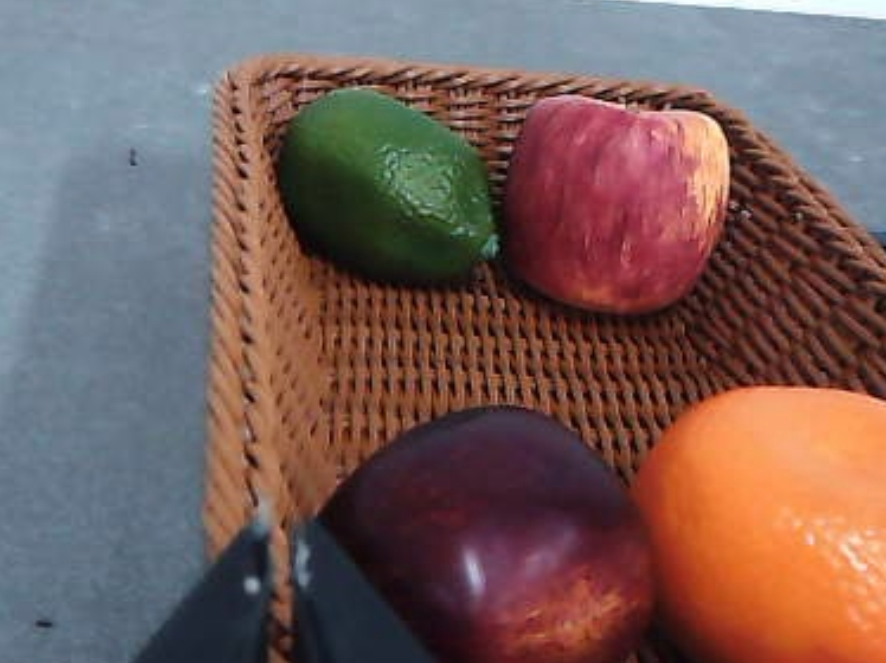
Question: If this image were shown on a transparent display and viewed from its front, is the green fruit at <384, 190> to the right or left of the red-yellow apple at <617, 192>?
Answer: left

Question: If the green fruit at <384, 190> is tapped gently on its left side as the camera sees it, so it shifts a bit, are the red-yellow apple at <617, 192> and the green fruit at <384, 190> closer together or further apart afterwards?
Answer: closer together

